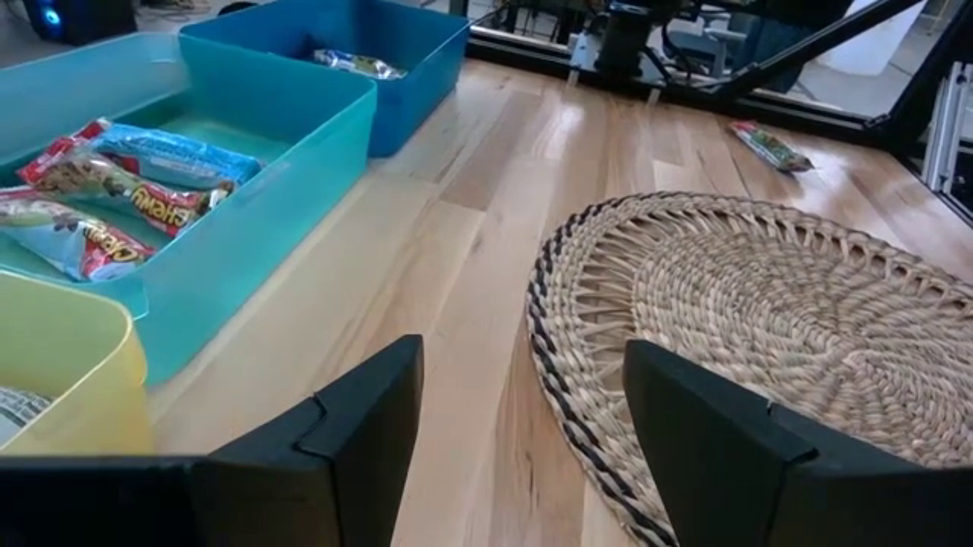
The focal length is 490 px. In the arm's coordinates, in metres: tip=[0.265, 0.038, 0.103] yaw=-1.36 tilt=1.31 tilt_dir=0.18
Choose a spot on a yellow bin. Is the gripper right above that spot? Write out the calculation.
Yellow bin: pixel (72, 357)
Where the gripper would land: below the image
Offset right in the image ≈ -0.151 m
Offset up in the image ≈ 0.046 m
Image right, in the arm's axes = (cos(yaw), sin(yaw)) = (cos(-1.36), sin(-1.36)) = (0.209, -0.978)
Image up, in the arm's axes = (-sin(yaw), cos(yaw)) = (0.978, 0.209)
Move = offset right * image right + offset up * image up = -0.151 * (0.209, -0.978) + 0.046 * (0.978, 0.209) = (0.013, 0.157) m
Goal = tip + move = (0.265, 0.038) + (0.013, 0.157) = (0.278, 0.195) m
Length of the move = sqrt(0.013^2 + 0.157^2) = 0.158 m
Lined up (within 0.02 m)? 0.158 >= 0.02, so no
